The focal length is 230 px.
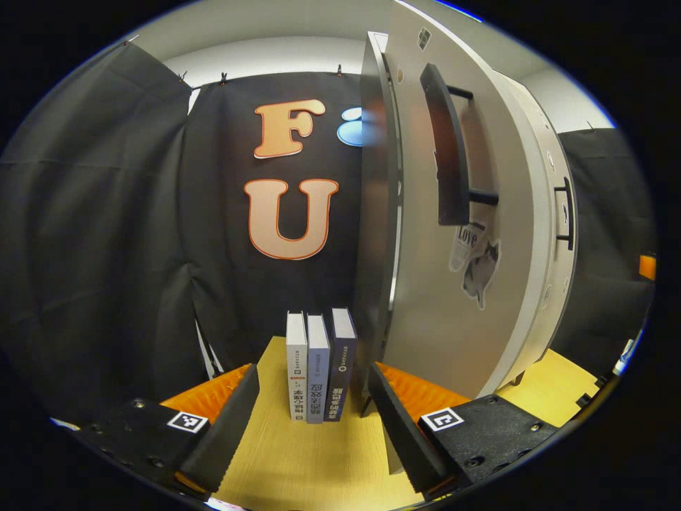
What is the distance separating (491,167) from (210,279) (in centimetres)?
82.4

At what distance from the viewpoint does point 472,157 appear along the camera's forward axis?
146 millimetres

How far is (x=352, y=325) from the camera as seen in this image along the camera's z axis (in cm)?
39.3

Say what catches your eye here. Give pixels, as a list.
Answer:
- table (301, 461)

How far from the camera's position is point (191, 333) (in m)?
0.654

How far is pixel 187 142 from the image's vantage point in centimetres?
60.4

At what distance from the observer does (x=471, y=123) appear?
13.4 cm

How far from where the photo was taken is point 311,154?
0.683 meters

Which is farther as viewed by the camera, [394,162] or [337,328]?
[337,328]

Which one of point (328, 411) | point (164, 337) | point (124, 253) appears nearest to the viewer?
point (328, 411)

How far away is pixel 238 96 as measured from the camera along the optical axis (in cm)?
63.7

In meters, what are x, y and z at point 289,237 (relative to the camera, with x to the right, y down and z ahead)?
(-0.163, -0.067, 0.719)

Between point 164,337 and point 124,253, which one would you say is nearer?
point 124,253

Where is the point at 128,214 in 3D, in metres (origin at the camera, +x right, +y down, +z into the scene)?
(-0.600, -0.140, 0.423)

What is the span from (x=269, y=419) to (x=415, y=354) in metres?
0.372

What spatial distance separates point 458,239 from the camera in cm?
18.2

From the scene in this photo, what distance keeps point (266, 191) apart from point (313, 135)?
0.277 meters

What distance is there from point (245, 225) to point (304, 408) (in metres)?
0.644
